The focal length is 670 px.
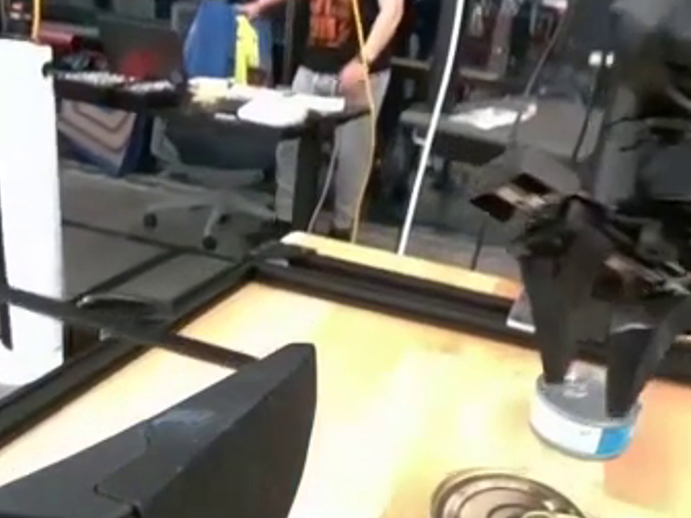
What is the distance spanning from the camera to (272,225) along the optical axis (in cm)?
284.2

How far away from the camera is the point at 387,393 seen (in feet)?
1.813

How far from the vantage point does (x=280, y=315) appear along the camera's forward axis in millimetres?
685

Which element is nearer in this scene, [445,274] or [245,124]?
[445,274]

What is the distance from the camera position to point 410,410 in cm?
53.1

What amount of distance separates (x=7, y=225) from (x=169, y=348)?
1.694 metres

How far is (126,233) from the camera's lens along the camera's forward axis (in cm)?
312.6

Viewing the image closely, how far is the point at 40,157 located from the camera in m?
2.017

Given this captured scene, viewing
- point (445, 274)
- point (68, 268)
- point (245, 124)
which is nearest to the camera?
point (445, 274)

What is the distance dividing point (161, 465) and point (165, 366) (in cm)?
51.6

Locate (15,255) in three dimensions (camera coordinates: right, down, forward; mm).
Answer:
(-931, -9, 2096)

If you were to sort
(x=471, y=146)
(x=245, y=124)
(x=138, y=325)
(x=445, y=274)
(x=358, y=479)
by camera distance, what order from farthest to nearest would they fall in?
(x=245, y=124)
(x=471, y=146)
(x=445, y=274)
(x=138, y=325)
(x=358, y=479)

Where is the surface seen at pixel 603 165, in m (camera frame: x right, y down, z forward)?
(0.142, -0.052, 0.349)

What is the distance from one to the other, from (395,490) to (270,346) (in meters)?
0.221

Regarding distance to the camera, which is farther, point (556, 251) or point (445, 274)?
point (445, 274)

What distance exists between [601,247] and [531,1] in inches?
118.91

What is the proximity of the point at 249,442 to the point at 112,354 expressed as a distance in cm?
51.5

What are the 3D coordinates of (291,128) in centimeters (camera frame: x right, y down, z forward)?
(-15.7, -39.8, 209.1)

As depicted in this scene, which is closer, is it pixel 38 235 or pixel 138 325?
pixel 138 325

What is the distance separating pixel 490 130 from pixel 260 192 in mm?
2109

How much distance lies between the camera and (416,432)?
503mm

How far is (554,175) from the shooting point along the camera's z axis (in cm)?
30.6

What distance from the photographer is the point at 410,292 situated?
74.1cm
